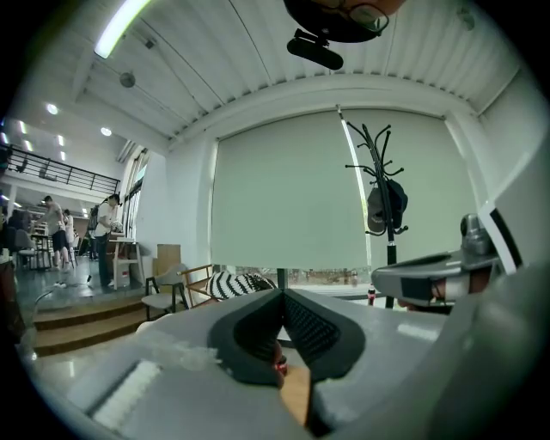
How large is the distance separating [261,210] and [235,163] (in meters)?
0.764

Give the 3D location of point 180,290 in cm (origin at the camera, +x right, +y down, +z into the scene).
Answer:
(-105.0, 73.2, 108.1)

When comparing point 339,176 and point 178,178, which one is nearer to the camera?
point 339,176

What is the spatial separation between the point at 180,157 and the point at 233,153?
1.035m

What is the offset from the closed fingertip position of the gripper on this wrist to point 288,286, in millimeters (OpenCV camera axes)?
(94, 672, 1253)

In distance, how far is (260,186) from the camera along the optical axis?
143.1 centimetres

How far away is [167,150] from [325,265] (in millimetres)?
3196

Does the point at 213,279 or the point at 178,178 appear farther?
the point at 178,178

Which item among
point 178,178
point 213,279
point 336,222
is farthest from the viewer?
point 178,178

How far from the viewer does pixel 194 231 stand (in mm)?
1430

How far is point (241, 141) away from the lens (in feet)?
5.230

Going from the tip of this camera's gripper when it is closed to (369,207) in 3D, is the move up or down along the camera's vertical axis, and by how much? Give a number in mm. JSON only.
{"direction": "up", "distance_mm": 144}

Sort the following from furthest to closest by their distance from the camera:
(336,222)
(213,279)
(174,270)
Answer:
(174,270)
(336,222)
(213,279)

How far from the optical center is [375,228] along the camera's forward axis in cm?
70.0

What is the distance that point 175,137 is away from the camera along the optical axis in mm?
1712

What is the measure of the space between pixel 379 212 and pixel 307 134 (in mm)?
1210

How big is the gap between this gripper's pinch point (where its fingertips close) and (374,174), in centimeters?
84.4

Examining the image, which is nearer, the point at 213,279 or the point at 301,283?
the point at 213,279

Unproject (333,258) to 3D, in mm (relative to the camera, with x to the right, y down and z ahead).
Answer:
(503, 340, 1140)

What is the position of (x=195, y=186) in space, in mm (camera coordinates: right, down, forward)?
(-1101, -463, 1504)

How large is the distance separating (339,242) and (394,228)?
57.7 cm

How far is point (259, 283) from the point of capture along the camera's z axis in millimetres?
873

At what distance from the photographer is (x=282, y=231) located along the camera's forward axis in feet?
4.293

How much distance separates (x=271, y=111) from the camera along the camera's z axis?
135.9 cm

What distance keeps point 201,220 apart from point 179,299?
3.176 ft

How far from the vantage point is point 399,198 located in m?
0.544

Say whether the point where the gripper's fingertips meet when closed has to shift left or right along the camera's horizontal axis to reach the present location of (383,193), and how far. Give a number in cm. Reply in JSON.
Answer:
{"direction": "right", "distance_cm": 57.7}
